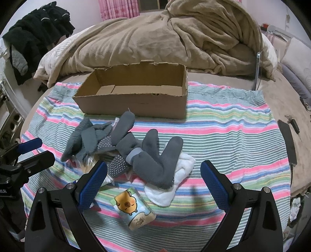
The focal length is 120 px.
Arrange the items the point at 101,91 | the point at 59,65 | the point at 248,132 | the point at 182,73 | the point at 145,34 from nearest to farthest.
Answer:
the point at 248,132
the point at 182,73
the point at 101,91
the point at 145,34
the point at 59,65

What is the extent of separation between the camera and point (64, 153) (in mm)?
175

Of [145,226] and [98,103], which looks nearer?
[145,226]

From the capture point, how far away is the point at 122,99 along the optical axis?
214 millimetres

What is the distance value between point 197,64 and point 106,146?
16.78 inches

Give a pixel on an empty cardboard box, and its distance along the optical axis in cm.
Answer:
[134, 97], 20.3 cm

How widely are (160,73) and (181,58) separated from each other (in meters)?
0.181

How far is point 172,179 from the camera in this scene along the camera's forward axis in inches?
5.40

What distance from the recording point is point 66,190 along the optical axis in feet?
0.189

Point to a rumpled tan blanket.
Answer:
(165, 37)

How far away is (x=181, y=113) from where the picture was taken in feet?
0.733

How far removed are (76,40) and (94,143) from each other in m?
0.635

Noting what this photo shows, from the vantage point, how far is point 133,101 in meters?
0.215

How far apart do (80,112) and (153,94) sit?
22.7cm

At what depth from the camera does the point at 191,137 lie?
21.2cm

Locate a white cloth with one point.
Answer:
(165, 197)

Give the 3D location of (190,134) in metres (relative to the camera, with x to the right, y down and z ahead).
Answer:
(0.067, 0.013, 0.216)

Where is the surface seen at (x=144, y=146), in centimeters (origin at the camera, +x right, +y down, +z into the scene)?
(-1.3, 2.6, 15.9)

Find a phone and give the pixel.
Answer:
(289, 141)

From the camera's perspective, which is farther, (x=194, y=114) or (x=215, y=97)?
(x=215, y=97)

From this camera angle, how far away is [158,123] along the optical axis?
0.238 metres
